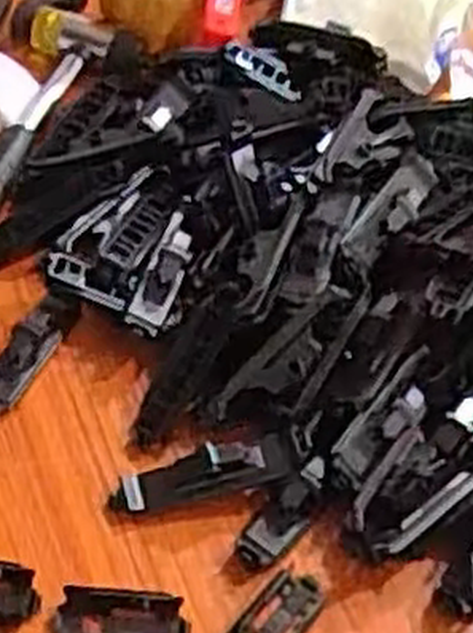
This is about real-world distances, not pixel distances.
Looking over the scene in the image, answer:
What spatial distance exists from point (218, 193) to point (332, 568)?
0.18 meters

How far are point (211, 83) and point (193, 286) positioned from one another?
13.0cm

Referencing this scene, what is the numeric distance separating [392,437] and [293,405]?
4.2 centimetres

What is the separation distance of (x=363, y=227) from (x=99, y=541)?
18.1cm

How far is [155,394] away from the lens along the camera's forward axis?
47.7 cm

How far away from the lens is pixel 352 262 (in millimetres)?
490

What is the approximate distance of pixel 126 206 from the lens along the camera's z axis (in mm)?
527

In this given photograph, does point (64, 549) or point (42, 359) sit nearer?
point (64, 549)

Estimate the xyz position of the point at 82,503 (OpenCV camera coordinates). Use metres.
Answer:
(-0.063, 0.076, 0.444)

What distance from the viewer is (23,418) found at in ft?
1.54

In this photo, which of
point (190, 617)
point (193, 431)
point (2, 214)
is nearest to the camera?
point (190, 617)

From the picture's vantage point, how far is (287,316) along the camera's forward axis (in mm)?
470

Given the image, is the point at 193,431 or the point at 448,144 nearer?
the point at 193,431

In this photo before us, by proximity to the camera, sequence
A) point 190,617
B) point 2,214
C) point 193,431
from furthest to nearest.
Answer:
point 2,214, point 193,431, point 190,617

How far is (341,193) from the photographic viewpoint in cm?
50.7

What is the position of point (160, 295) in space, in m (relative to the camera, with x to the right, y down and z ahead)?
(-0.034, -0.009, 0.486)

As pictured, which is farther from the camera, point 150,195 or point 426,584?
point 150,195

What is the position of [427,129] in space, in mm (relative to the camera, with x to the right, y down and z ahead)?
(93, -91, 556)

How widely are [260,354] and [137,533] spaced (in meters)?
0.09

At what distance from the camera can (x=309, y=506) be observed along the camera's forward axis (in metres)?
0.45

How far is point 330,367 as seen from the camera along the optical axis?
1.557 ft

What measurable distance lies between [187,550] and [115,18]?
12.93 inches

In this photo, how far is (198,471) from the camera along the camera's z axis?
45.1 centimetres
